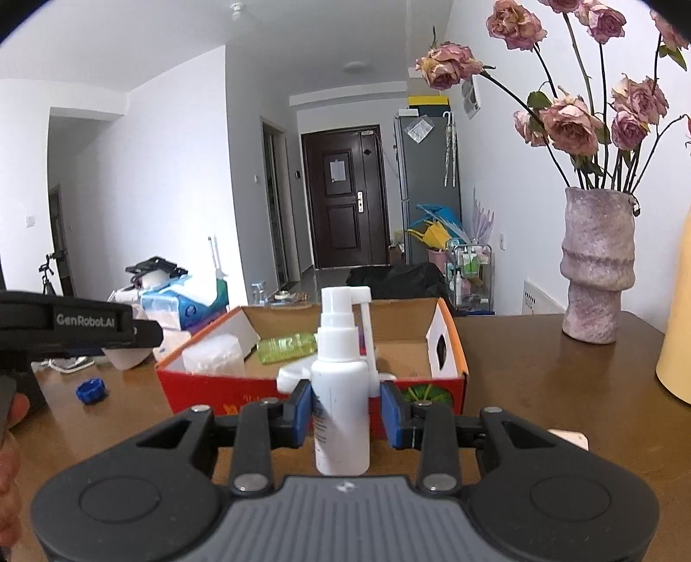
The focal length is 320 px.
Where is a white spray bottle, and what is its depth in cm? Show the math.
Position in the image: (344, 381)
Opposite edges: (311, 381), (378, 381)
Size in the image = 378 − 311 = 67 px
Actual size ≈ 3.0 cm
Distance = focal length × actual size ÷ size in the image = 320 × 3.0 ÷ 67 = 14.3 cm
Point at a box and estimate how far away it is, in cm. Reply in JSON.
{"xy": [416, 336], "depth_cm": 48.9}
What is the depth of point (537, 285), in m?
1.224
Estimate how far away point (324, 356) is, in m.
0.141
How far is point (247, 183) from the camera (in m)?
2.871
